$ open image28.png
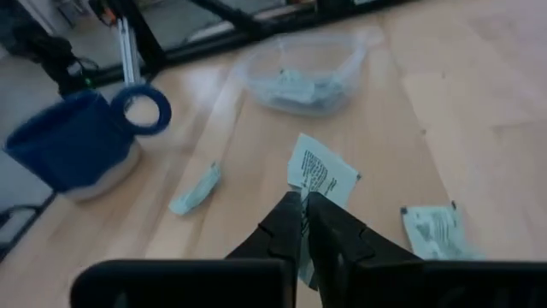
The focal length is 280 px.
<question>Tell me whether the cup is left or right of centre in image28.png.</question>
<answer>left</answer>
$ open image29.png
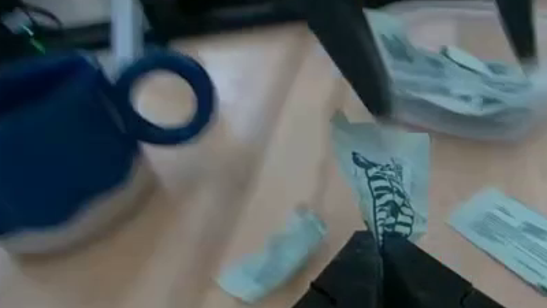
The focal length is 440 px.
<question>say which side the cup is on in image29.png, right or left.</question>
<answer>left</answer>
